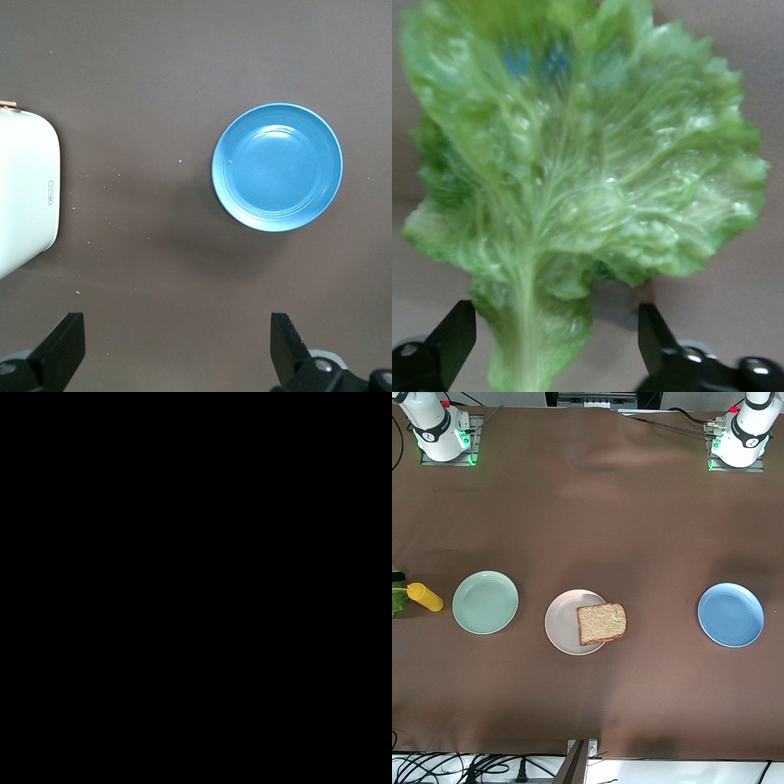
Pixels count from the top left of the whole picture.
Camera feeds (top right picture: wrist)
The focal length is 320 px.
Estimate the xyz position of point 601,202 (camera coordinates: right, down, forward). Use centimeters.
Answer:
(0.4, 0.2, 9.8)

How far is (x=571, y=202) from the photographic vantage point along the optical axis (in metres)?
0.098

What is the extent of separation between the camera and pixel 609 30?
0.269 ft

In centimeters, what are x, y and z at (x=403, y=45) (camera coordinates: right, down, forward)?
(-4.5, -3.7, 7.5)

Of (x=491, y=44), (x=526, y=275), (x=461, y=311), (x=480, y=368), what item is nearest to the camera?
(x=491, y=44)

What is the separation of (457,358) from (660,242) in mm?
98

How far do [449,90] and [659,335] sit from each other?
0.359ft

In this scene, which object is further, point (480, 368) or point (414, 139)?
point (480, 368)

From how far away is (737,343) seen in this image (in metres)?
0.146

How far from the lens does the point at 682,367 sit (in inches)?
3.93

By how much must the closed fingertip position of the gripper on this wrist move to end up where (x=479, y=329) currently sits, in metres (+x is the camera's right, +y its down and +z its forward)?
(-0.044, 0.012, 0.007)

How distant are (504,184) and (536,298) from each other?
0.156 ft

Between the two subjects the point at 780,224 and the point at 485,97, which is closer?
the point at 485,97

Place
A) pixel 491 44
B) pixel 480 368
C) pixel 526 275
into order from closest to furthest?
pixel 491 44 < pixel 526 275 < pixel 480 368

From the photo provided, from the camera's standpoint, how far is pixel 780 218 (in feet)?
0.369

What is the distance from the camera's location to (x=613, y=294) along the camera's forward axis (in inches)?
5.60

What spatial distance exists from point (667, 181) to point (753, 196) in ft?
0.089

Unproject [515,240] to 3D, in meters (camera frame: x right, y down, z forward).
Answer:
(-0.024, 0.015, 0.105)

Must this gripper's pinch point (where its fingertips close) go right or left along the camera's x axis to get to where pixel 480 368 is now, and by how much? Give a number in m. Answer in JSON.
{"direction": "left", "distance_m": 0.051}

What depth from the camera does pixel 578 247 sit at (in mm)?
100

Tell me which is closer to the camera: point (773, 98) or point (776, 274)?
point (773, 98)

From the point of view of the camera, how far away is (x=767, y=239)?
117mm

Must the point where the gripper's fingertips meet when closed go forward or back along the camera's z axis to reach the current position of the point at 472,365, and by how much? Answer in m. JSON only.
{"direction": "forward", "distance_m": 0.025}

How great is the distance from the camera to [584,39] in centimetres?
8.6

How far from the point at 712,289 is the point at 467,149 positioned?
11.0 cm

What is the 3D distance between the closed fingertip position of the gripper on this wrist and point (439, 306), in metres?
0.064
